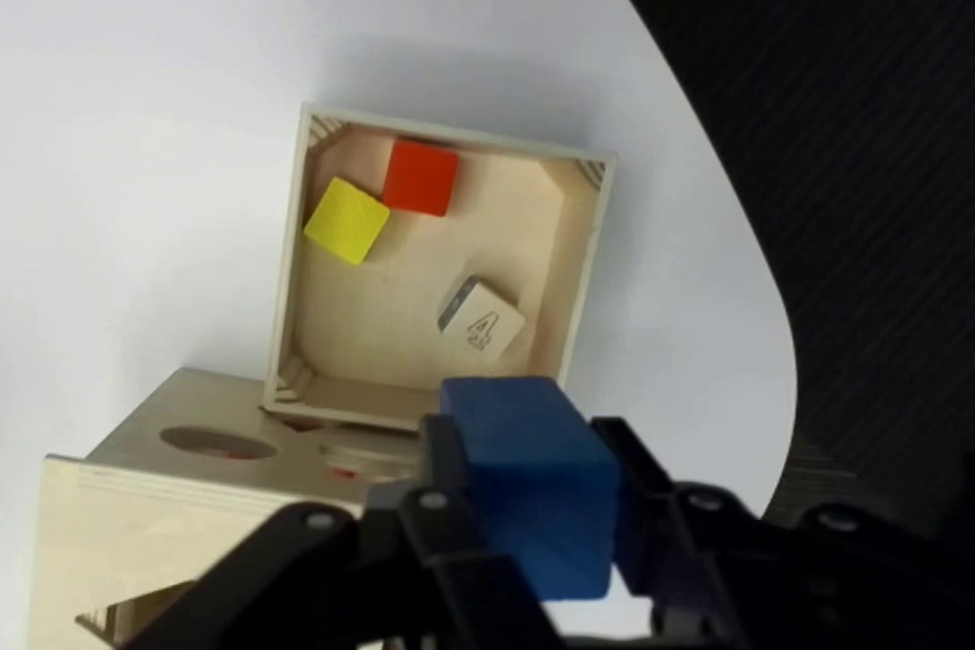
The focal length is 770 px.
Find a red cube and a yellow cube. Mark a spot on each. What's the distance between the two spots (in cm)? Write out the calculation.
Red cube: at (423, 179), depth: about 34.8 cm
Yellow cube: at (347, 221), depth: about 35.0 cm
Difference in the image plane: about 3.9 cm
Depth difference = 35.0 - 34.8 = 0.2 cm
Distance = sqrt(difference in the image plane^2 + depth difference^2) = sqrt(3.9^2 + 0.2^2) = 3.9 cm
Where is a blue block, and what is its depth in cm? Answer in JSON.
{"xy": [542, 482], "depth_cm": 14.3}
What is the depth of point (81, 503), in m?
0.276
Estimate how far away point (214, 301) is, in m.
0.392
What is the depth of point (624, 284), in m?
0.392
